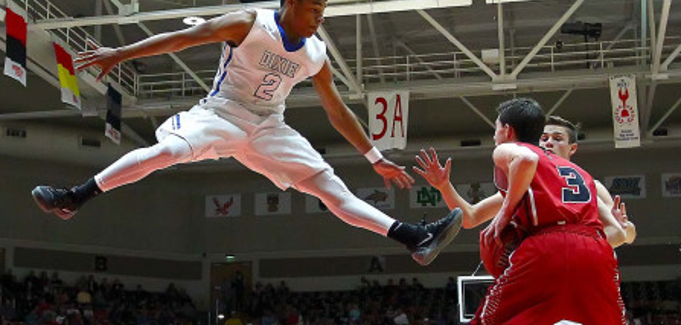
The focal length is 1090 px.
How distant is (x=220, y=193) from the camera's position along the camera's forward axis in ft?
124

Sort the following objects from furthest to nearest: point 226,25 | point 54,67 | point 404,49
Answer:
1. point 404,49
2. point 54,67
3. point 226,25

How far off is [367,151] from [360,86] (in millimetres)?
19503

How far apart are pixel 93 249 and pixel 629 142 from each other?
19.0m

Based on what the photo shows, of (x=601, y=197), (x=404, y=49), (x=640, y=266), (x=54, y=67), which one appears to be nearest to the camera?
(x=601, y=197)

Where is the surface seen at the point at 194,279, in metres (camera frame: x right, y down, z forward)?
(-5.07, 4.06, 37.42)

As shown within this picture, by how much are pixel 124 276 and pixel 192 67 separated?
9050 millimetres

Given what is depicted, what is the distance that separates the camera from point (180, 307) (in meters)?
36.0

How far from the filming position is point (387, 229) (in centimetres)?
578

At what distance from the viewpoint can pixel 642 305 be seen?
33200 millimetres

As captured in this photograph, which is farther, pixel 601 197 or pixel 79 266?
pixel 79 266

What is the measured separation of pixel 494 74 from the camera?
26928 millimetres

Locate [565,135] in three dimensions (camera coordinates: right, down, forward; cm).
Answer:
(127, -16, 625)

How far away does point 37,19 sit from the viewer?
78.0 feet

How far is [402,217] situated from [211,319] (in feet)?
23.5

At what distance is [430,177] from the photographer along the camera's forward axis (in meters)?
5.68

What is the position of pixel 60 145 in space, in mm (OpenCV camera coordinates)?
(-8681, -517, 33132)

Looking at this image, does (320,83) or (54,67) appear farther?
(54,67)

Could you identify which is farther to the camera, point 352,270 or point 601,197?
point 352,270

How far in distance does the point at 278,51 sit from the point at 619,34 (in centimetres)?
2410

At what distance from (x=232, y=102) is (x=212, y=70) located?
25380 millimetres

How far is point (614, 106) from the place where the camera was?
23.5 m

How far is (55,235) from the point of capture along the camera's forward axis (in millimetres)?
35074
